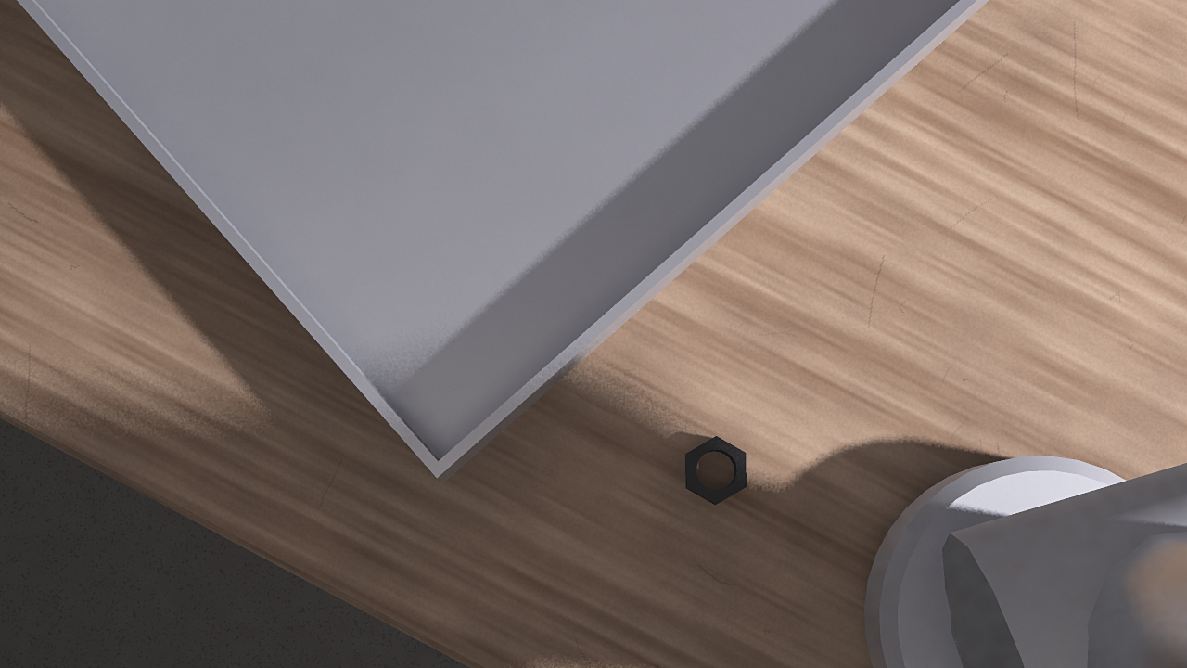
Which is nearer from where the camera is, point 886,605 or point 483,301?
point 886,605

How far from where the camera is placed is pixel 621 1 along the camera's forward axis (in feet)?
1.772

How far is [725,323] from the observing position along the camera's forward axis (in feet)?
1.748

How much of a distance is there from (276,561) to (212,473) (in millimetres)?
30

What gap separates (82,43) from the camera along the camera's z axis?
0.538 meters

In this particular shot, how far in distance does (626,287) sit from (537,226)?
3.0 cm

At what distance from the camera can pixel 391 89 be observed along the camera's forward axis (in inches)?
21.13

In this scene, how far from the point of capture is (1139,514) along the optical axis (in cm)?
37.9

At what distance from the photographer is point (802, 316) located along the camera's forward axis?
53.3 cm

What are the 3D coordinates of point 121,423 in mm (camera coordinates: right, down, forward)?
(-130, 25, 529)

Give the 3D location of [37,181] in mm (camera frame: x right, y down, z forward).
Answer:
(-155, -43, 537)

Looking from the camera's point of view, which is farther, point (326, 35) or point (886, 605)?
point (326, 35)

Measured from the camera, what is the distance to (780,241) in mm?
535

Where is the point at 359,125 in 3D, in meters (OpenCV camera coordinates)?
(-0.065, -0.058, 0.536)

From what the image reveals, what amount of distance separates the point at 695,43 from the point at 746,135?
30 mm

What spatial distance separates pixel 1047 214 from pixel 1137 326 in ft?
0.130

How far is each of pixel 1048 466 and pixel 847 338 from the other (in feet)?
0.225

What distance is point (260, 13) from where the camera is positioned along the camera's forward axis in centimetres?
53.9

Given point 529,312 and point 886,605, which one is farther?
point 529,312

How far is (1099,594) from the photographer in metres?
0.366

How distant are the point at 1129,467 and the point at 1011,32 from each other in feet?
0.414
